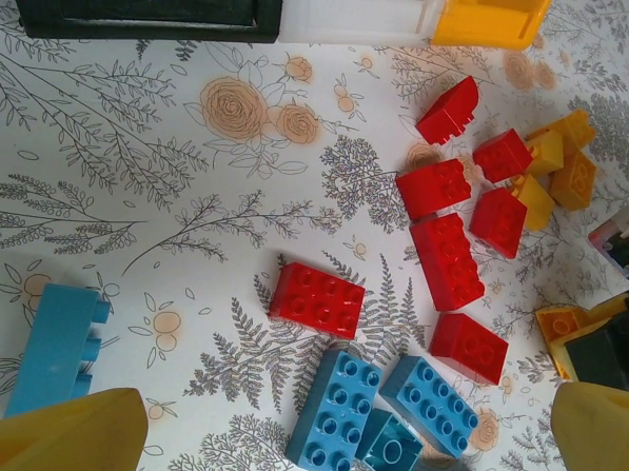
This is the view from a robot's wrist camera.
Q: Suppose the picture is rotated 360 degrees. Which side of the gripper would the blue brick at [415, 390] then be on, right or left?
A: right
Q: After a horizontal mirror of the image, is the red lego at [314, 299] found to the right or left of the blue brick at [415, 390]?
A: right
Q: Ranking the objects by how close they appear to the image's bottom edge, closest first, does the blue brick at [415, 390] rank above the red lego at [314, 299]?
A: yes
